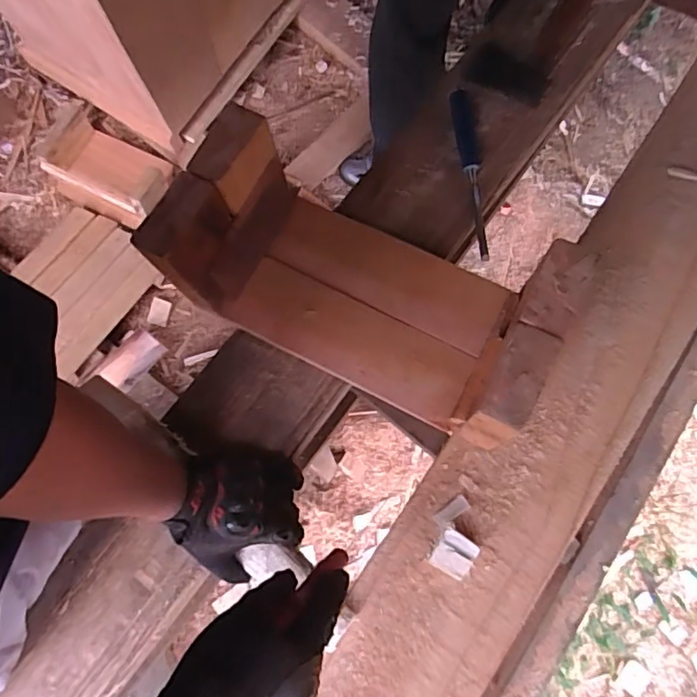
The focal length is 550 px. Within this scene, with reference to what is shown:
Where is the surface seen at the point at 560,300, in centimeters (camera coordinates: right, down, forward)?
(18.6, -4.2, 48.3)

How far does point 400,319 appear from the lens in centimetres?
65.9

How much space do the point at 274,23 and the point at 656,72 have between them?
110.0 centimetres

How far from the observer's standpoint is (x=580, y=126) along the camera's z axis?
1585 mm

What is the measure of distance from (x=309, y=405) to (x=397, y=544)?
0.186 m

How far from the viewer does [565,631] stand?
0.607 m

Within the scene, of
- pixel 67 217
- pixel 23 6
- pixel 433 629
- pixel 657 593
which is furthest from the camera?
pixel 657 593

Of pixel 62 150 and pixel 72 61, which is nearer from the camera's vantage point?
pixel 72 61

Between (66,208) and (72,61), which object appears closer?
(72,61)

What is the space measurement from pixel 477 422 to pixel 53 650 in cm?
50.9

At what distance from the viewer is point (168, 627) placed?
23.58 inches

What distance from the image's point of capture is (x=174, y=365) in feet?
4.372

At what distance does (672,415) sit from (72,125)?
1458mm

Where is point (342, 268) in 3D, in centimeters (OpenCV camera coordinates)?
(-0.7, -9.8, 67.8)

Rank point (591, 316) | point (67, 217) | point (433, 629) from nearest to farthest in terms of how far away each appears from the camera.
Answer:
point (433, 629) → point (591, 316) → point (67, 217)

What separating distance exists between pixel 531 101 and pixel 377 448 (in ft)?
2.723

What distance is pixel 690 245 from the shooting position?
68.0cm

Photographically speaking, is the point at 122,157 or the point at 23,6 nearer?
the point at 23,6

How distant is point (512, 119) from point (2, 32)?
1.461 m

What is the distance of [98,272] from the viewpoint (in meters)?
1.323

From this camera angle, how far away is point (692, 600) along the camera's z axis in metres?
1.768

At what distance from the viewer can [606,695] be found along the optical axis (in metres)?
1.742

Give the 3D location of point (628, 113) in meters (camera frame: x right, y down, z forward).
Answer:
(0.817, -0.685, 1.609)
